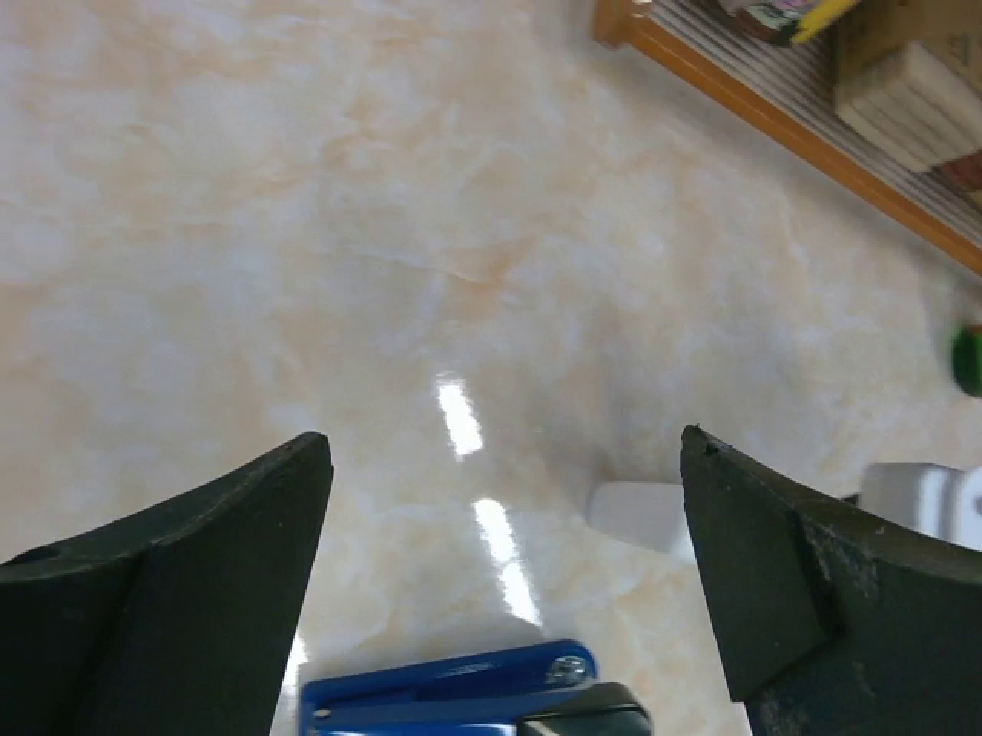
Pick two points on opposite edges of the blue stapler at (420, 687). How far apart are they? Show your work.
Actual size ≈ 14.5 cm
Edge pixels: (304, 687), (625, 687)
Size in the image = 625 - 304 = 321 px
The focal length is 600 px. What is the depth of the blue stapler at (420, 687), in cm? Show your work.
Distance = focal length * actual size / size in the image = 600 * 14.5 / 321 = 27.1 cm
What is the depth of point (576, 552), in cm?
32.5
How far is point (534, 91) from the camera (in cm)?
32.9
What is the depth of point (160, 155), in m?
0.25
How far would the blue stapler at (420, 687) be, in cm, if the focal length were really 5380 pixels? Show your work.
Distance = focal length * actual size / size in the image = 5380 * 14.5 / 321 = 243.0 cm
